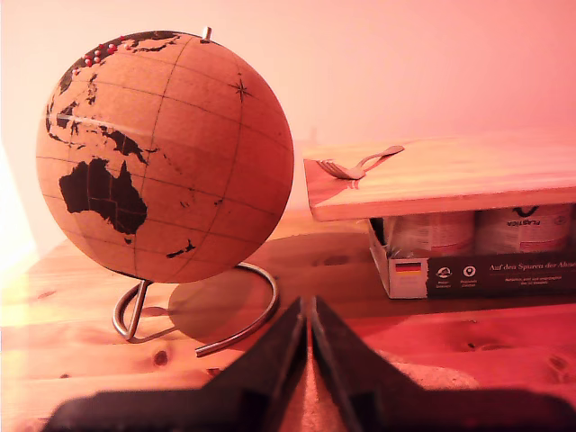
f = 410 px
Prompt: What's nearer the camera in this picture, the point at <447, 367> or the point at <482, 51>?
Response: The point at <447, 367>.

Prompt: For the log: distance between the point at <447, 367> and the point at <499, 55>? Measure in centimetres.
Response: About 57.0 centimeters.

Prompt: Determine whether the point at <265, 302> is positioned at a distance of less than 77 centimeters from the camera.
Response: Yes.

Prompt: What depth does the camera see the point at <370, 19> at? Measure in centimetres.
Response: About 67.6 centimeters.

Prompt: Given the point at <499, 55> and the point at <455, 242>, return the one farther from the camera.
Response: The point at <499, 55>.

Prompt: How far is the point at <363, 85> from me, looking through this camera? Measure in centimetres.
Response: About 72.0 centimeters.

